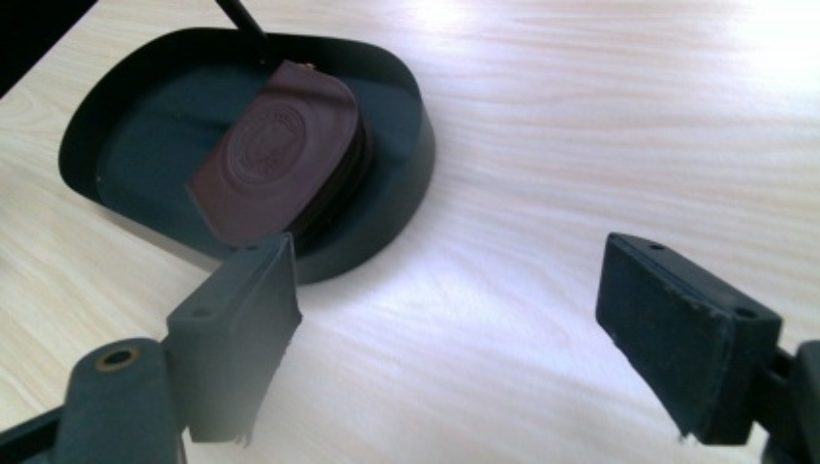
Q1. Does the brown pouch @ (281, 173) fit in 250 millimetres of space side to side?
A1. Yes

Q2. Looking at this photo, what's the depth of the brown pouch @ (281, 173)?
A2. 220 millimetres

